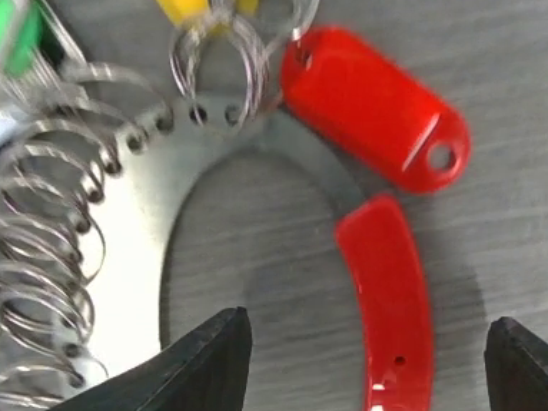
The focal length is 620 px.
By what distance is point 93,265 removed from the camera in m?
0.156

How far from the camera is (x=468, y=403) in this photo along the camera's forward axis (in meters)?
0.152

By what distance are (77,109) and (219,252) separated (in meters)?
0.045

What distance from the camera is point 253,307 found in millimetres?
155

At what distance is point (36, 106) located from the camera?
0.153 metres

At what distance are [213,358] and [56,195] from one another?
6.1 centimetres

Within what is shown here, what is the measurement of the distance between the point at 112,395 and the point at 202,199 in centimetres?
6.3

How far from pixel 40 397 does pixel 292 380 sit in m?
0.064

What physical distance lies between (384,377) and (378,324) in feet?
0.046

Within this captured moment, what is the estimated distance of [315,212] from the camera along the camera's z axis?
5.86 inches

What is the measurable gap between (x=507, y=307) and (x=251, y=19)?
0.091 meters

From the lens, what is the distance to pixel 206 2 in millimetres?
140

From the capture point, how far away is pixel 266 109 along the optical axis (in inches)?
5.68

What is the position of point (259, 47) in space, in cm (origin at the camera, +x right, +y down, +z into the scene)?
(-0.2, -3.5, 14.3)

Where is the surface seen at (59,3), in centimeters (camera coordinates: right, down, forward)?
(-4.6, -4.4, 14.8)

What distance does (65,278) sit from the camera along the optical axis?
0.159m

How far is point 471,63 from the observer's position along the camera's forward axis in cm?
13.8

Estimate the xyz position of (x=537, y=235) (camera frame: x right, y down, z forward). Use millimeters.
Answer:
(64, 7, 143)
